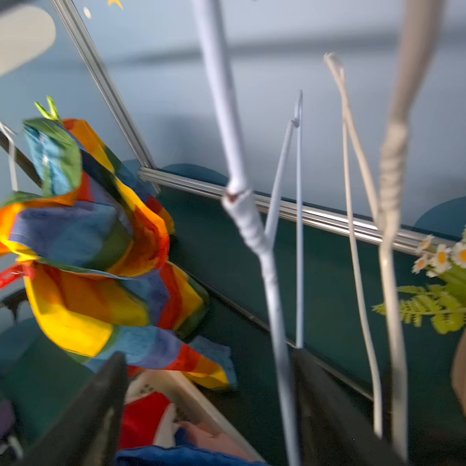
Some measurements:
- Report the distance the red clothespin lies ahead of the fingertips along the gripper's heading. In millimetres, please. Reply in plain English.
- I'd say 140 mm.
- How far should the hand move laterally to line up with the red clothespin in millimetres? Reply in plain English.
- It comes to 180 mm to the left.
